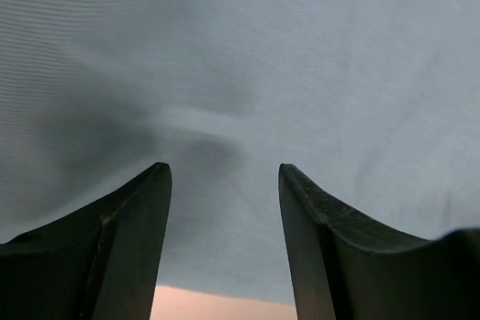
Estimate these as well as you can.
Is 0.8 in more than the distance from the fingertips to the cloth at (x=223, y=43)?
No.
